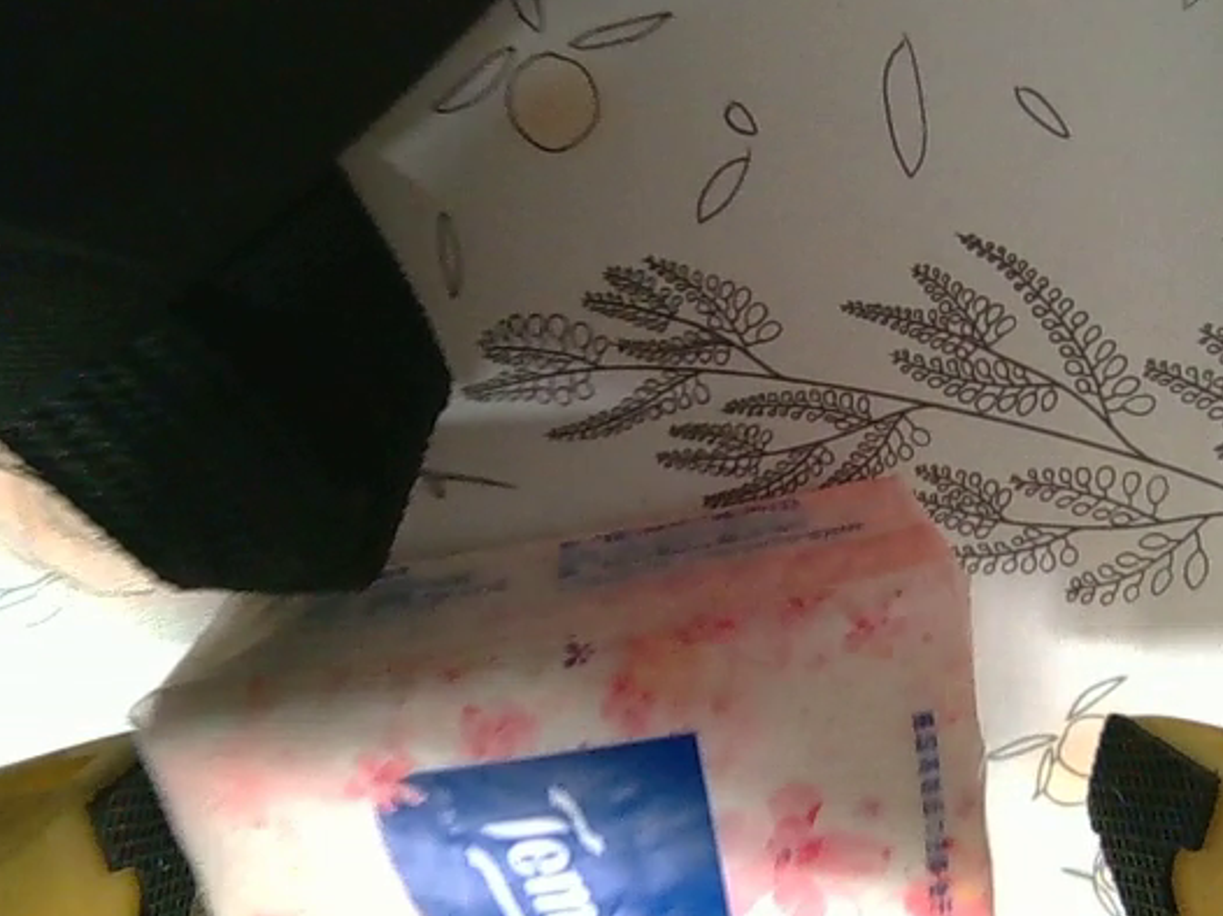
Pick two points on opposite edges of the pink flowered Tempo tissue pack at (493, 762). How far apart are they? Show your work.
Real span ≈ 7.2 cm
Edge pixels: (159, 787), (977, 727)
Span in the image = √((977 - 159)² + (787 - 727)²) = 820 px
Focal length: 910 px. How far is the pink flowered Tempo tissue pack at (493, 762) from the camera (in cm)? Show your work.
Depth = focal length × real span / span in the image = 910 × 7.2 / 820 = 8.0 cm
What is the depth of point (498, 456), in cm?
10.0
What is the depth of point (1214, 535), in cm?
10.3
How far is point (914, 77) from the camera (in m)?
0.089
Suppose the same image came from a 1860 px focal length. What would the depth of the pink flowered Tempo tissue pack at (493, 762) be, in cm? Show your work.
Depth = focal length × real span / span in the image = 1860 × 7.2 / 820 = 16.3 cm
